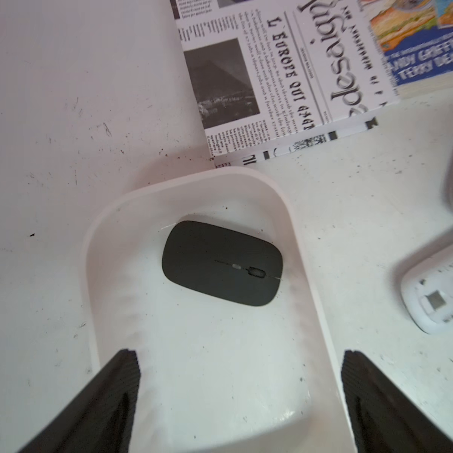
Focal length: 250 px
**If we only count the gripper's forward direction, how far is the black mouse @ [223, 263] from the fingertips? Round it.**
Around 12 centimeters forward.

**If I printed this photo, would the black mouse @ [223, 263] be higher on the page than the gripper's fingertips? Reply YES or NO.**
YES.

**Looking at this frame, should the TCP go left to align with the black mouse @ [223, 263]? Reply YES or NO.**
YES.

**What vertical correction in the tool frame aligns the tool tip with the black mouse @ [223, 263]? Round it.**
The gripper should go 4 centimeters down.

